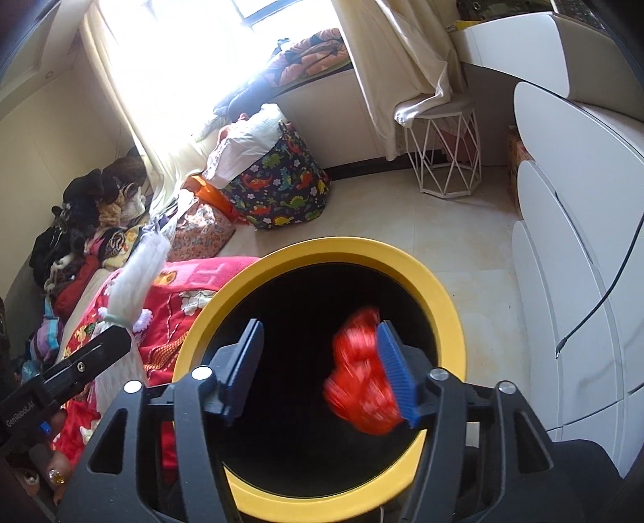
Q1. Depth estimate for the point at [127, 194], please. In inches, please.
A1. 52.9 inches

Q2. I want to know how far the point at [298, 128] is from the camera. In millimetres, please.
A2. 1277 millimetres

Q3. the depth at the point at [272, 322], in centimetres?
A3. 29.4 centimetres

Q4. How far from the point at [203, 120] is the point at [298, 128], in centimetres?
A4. 81.4 centimetres

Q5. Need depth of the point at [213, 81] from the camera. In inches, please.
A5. 52.0 inches

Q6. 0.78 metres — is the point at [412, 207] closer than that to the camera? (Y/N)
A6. N

